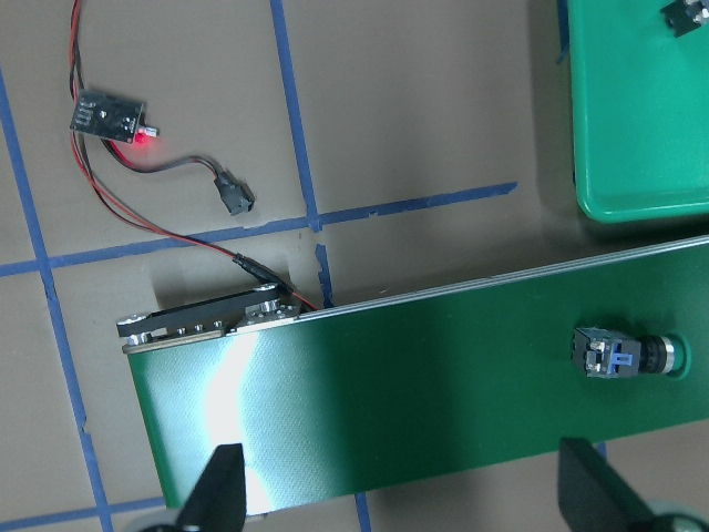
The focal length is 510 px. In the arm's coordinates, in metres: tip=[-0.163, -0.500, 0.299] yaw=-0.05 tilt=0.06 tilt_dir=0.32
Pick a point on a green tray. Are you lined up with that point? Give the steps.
Green tray: pixel (638, 78)
Going straight down, the gripper lands at: (357, 315)
Error right in the picture ≈ 0.258 m
Error up in the picture ≈ 0.194 m
Picture right, in the arm's axes = (cos(yaw), sin(yaw)) = (cos(-0.05), sin(-0.05)) = (0.999, -0.050)
Picture up, in the arm's axes = (-sin(yaw), cos(yaw)) = (0.050, 0.999)
Move = error right · picture right + error up · picture up = 0.258 · (0.999, -0.050) + 0.194 · (0.050, 0.999) = (0.267, 0.181) m
New position = tip + move = (-0.163, -0.500) + (0.267, 0.181) = (0.104, -0.319) m
Distance to move = √(0.267² + 0.181²) = 0.323 m
Lined up (within 0.02 m)? 0.323 ≥ 0.02, so no
